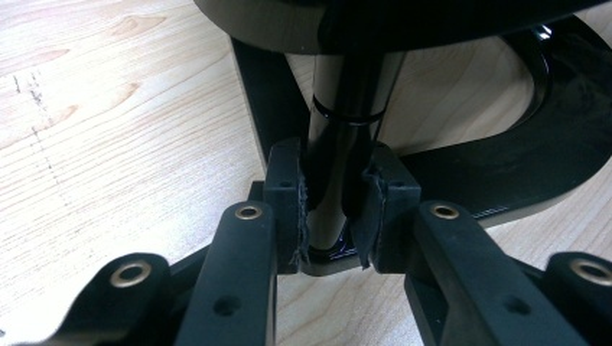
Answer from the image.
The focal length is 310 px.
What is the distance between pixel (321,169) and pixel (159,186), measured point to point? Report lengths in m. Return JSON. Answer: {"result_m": 0.089}
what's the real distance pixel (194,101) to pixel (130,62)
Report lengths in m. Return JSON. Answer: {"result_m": 0.058}
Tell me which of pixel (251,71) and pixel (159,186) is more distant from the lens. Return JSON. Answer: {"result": "pixel (251,71)"}
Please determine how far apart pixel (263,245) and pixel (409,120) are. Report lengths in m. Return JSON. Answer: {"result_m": 0.137}
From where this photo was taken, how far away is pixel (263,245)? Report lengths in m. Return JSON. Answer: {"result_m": 0.065}
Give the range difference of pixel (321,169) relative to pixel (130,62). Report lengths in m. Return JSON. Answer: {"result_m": -0.105}
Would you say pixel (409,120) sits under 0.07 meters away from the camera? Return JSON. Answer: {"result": false}
